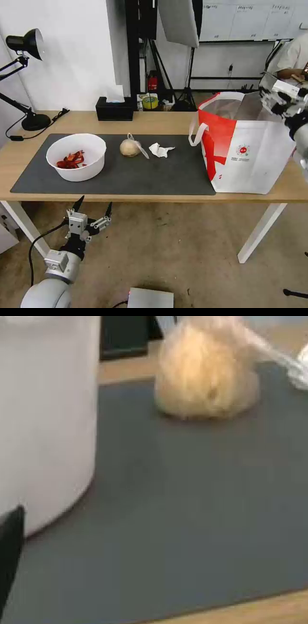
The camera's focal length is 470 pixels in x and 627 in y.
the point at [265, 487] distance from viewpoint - 28.8 centimeters
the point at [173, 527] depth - 25.7 centimeters
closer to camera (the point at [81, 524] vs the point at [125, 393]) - the point at [81, 524]
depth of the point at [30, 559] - 24.2 centimeters
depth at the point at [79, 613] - 20.1 centimeters
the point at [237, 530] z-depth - 24.7 centimeters
